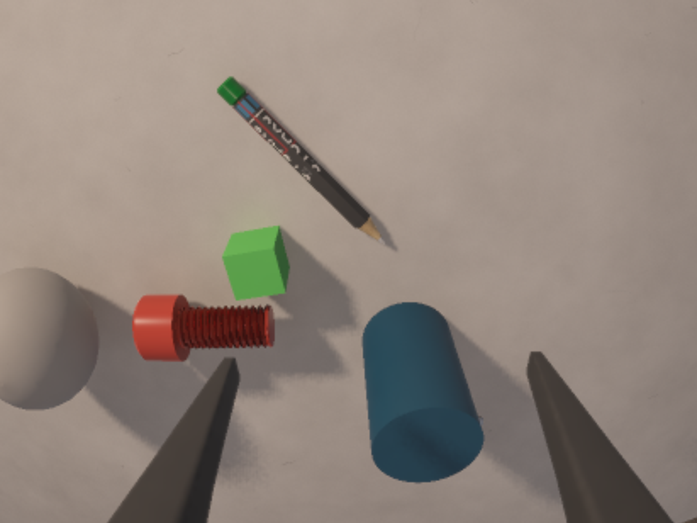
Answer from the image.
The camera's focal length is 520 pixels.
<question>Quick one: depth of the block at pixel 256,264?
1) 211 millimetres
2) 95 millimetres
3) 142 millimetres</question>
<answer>1) 211 millimetres</answer>
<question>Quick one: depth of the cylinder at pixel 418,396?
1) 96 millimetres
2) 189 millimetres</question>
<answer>2) 189 millimetres</answer>
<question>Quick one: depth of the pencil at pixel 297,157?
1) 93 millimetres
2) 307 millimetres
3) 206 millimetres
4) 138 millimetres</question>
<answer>3) 206 millimetres</answer>
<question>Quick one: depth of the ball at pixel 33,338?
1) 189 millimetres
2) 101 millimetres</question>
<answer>1) 189 millimetres</answer>
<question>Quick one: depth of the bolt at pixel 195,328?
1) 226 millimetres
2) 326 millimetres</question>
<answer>1) 226 millimetres</answer>
